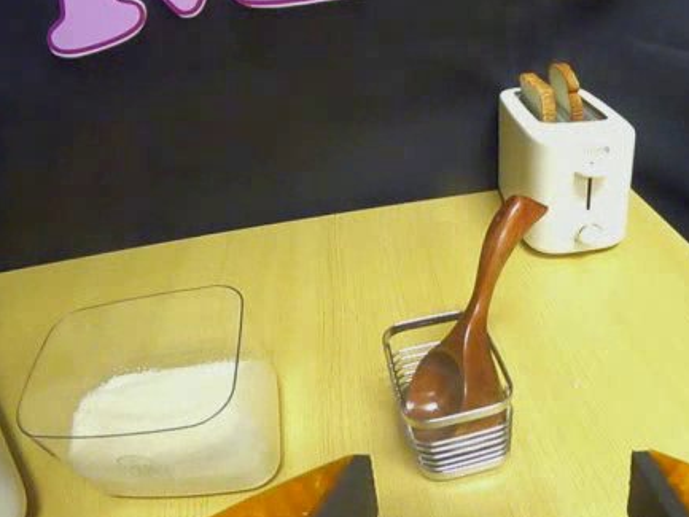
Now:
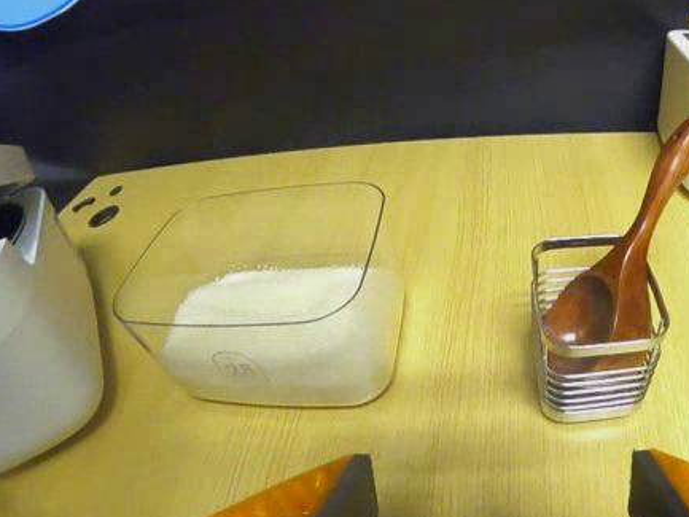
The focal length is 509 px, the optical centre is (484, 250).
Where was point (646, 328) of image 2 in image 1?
[496, 393]
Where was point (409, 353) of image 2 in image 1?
[293, 435]
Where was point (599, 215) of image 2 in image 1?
[449, 280]
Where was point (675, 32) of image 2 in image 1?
[507, 92]
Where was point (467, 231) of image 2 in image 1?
[325, 310]
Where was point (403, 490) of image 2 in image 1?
out of view
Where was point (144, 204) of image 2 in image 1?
[18, 309]
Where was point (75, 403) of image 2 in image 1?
[7, 508]
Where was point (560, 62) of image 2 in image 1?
[396, 134]
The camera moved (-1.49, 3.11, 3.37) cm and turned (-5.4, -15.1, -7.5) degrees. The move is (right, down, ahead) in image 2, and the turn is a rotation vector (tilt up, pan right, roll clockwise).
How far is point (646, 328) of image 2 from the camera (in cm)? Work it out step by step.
In image 1: (496, 393)
Lens distortion: too large to triangulate
Depth by eye ≈ 30.2 cm
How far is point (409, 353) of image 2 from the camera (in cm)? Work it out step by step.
In image 1: (293, 435)
Lens distortion: too large to triangulate
Depth by eye ≈ 40.6 cm
